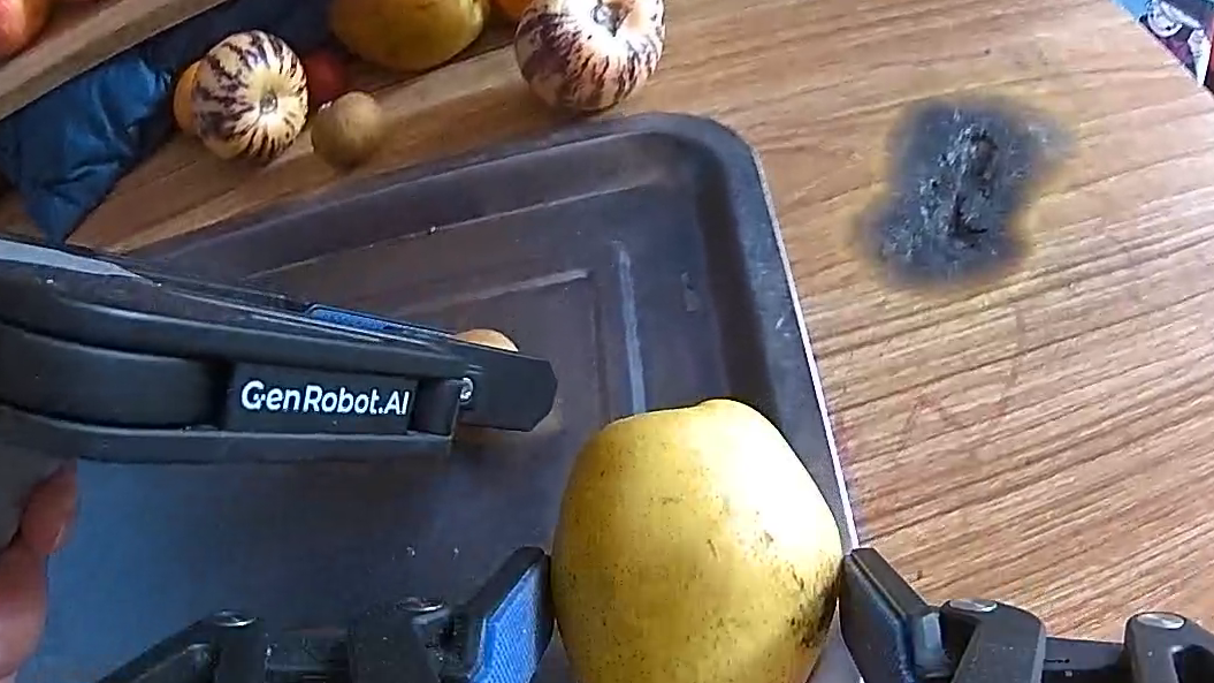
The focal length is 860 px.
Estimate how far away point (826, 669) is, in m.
0.167
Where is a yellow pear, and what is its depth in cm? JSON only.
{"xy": [696, 541], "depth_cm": 12.7}
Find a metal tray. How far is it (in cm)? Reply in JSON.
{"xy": [626, 250], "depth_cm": 25.7}
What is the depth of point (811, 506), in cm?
13.8
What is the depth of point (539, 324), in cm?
24.6
